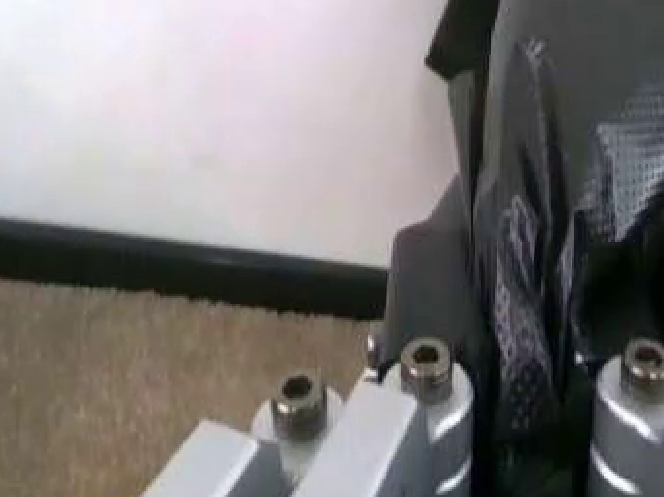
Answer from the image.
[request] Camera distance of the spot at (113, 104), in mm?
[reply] 470mm
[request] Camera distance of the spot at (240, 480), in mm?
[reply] 80mm
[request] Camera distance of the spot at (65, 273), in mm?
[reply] 559mm
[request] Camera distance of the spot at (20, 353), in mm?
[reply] 540mm
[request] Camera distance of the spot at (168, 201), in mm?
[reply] 522mm
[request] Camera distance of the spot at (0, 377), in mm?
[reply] 530mm
